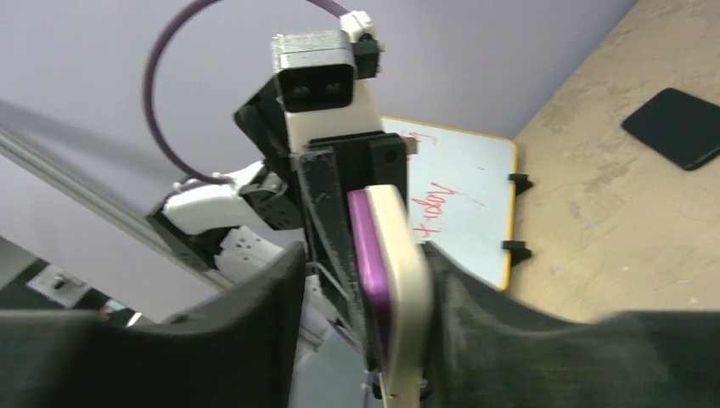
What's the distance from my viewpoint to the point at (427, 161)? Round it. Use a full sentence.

The point at (427, 161) has a depth from the camera of 0.64 m.

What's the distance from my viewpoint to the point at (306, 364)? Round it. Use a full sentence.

The point at (306, 364) has a depth from the camera of 0.90 m.

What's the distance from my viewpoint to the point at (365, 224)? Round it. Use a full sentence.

The point at (365, 224) has a depth from the camera of 0.13 m.

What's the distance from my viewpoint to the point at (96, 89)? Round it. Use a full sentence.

The point at (96, 89) has a depth from the camera of 0.69 m.

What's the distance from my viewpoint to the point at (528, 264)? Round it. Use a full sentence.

The point at (528, 264) has a depth from the camera of 0.50 m.

